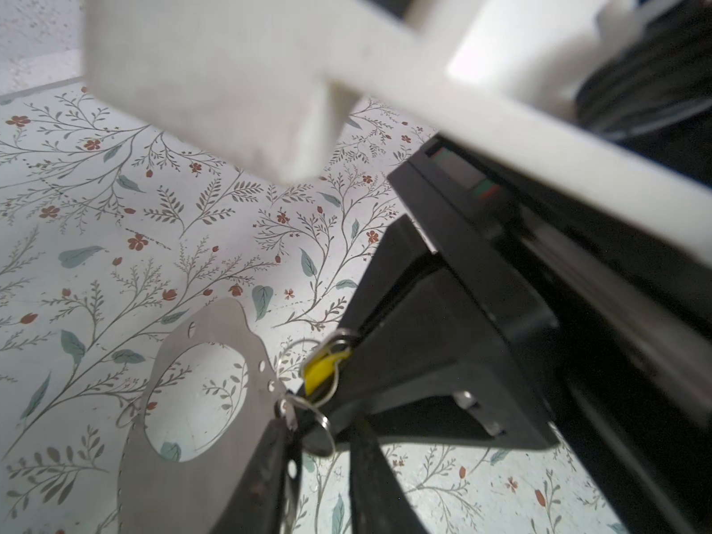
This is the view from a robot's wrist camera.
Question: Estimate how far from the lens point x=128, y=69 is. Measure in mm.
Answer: 29

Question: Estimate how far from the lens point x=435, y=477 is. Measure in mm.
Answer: 250

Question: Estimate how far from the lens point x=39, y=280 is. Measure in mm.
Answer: 210

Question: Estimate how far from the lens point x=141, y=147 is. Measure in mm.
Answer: 306

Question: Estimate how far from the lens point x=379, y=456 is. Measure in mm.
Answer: 76

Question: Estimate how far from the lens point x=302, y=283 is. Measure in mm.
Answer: 293

